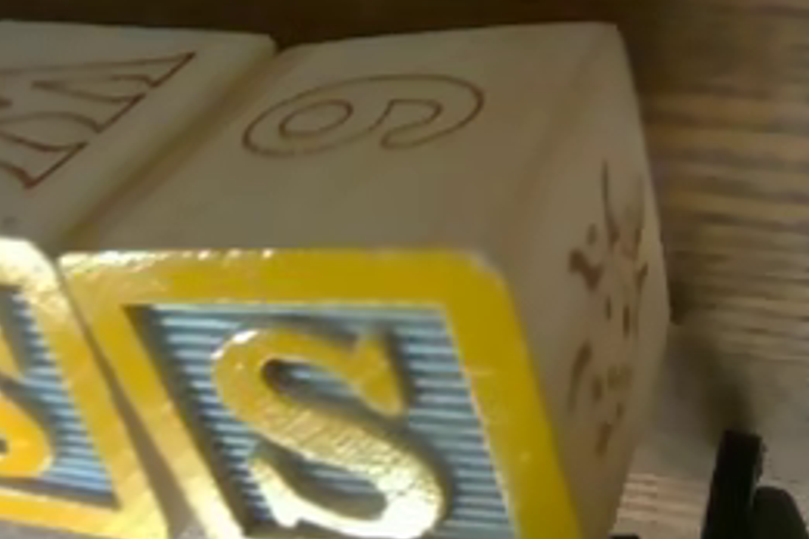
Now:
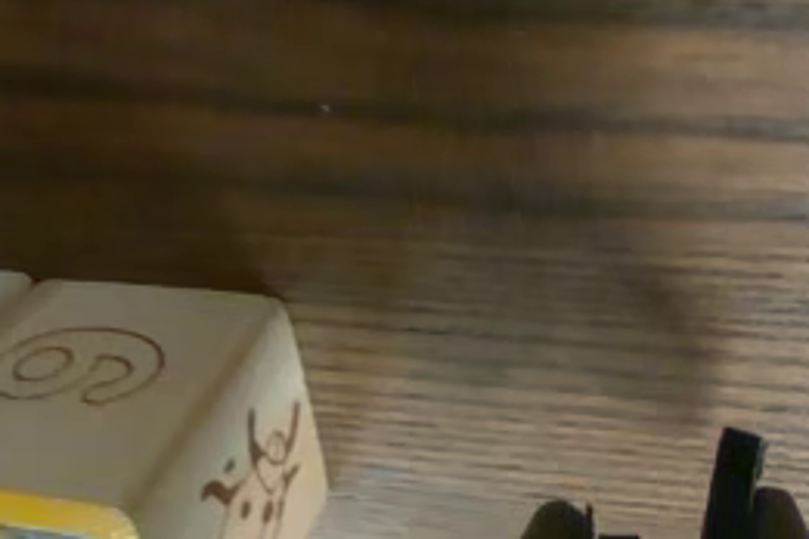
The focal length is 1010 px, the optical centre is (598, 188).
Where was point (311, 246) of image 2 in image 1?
out of view
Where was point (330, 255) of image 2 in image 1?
[629, 7]
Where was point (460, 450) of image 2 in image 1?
[760, 287]
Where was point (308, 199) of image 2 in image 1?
out of view
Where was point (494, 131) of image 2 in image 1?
out of view
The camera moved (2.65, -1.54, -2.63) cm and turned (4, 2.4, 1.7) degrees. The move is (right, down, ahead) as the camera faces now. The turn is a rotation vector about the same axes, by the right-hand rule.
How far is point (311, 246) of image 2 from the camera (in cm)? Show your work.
In image 1: out of view, so can't triangulate
Depth ≈ 10.4 cm
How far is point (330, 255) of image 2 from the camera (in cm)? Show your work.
In image 1: (629, 7)
Lens distortion: small
Without the rotation = (629, 7) rotated by (-4, -2.4, -1.7) degrees = (582, 79)
Shift in x = 582 - 330 = 252 px
Pixels from centre = 582 - 598 = -16 px
Depth = (focal length × move right - pixels from centre × move ahead) / shift = (1010 × 2.65 - (-16) × (-2.63)) / 252 = (2676.5 - 42.08) / 252 = 2634.42 / 252 = 10.5 cm
